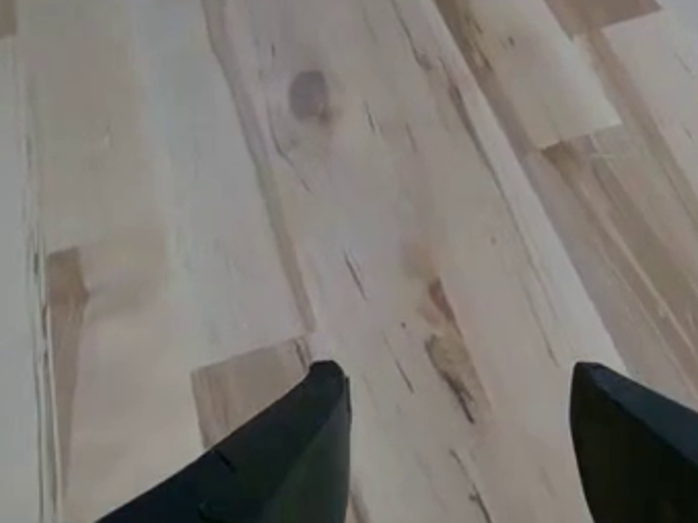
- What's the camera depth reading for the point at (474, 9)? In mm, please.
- 288 mm
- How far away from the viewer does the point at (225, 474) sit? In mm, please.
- 68 mm
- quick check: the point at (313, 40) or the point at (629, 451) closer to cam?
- The point at (629, 451)
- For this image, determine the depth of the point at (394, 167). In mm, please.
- 252 mm
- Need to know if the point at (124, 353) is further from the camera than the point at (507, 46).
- No
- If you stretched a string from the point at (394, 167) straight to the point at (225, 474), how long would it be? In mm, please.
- 195 mm
